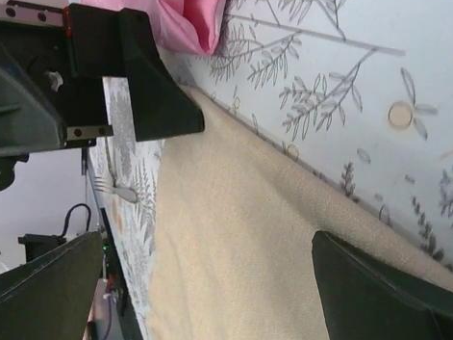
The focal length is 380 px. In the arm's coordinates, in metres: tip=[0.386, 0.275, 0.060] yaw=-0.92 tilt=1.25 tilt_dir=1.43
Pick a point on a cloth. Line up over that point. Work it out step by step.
Cloth: pixel (236, 321)
Going straight down, the gripper lands at: (293, 229)
Error right in the image ≈ -0.053 m
Error up in the image ≈ -0.066 m
Image right, in the arm's axes = (cos(yaw), sin(yaw)) = (cos(-0.92), sin(-0.92)) = (0.606, -0.796)
Image up, in the arm's axes = (-sin(yaw), cos(yaw)) = (0.796, 0.606)
Move = error right · image right + error up · image up = -0.053 · (0.606, -0.796) + (-0.066) · (0.796, 0.606) = (-0.085, 0.002) m
Target = tip + move = (0.386, 0.275) + (-0.085, 0.002) = (0.301, 0.277) m
Distance to move = √((-0.085)² + 0.002²) = 0.085 m
Lined up to begin with (within 0.02 m)? 0.085 ≥ 0.02, so no
